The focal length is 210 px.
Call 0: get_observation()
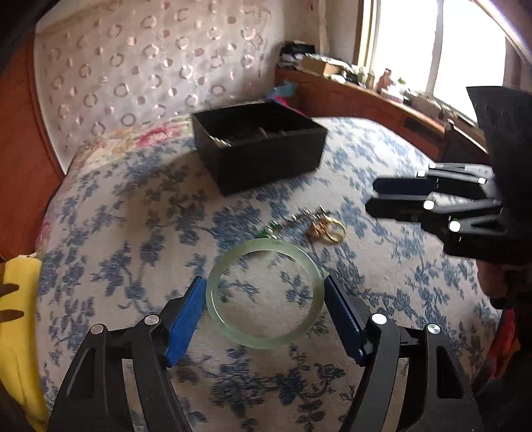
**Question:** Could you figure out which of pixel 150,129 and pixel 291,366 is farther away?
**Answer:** Pixel 150,129.

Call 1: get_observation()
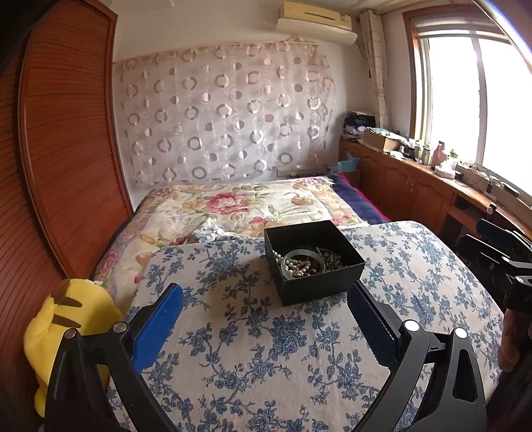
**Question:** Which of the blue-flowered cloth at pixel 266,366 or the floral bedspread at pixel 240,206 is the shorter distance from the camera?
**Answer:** The blue-flowered cloth.

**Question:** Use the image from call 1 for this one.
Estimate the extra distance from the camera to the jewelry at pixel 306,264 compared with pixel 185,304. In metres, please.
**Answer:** Approx. 0.047 m.

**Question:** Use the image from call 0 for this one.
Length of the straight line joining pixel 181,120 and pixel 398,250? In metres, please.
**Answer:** Approx. 1.294 m.

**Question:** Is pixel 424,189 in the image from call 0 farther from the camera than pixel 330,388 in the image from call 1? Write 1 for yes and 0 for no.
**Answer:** 0

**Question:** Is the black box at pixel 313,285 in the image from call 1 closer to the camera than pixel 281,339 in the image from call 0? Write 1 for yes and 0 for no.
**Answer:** 0

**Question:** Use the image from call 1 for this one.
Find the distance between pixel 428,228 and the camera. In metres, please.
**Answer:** Approx. 1.130 m.

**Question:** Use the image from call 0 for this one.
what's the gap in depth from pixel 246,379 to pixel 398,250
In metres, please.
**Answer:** Approx. 0.069 m.

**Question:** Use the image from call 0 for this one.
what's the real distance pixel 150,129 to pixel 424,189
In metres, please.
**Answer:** Approx. 1.334 m.

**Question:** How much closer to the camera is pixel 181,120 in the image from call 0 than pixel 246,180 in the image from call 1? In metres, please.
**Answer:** 1.114 m.

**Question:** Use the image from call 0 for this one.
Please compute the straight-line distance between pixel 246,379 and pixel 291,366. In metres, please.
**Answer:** Approx. 0.030 m.

